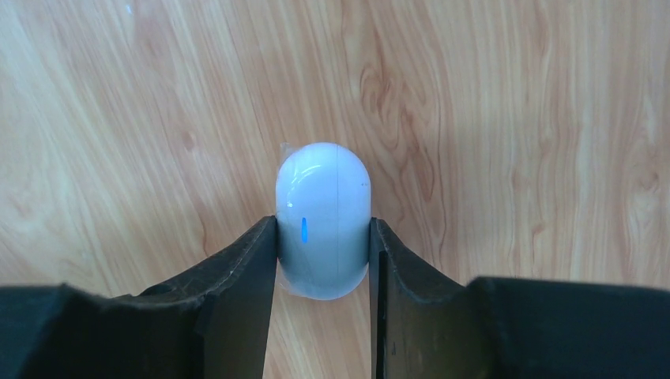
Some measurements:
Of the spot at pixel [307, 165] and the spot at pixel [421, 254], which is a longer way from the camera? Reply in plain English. Comparing the spot at pixel [307, 165] with the spot at pixel [421, 254], the object at greater depth is the spot at pixel [421, 254].
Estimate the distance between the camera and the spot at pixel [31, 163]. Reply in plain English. From the lens, the spot at pixel [31, 163] is about 16.5 centimeters away.
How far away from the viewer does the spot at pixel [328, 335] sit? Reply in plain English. The spot at pixel [328, 335] appears at a camera distance of 21.5 centimeters.
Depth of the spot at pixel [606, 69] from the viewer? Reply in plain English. From where the picture was taken, the spot at pixel [606, 69] is about 18.8 centimeters away.
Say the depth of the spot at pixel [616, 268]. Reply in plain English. The spot at pixel [616, 268] lies at roughly 22.9 centimeters from the camera.
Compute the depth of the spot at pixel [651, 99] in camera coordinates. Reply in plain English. In this image, the depth of the spot at pixel [651, 99] is roughly 19.6 centimeters.
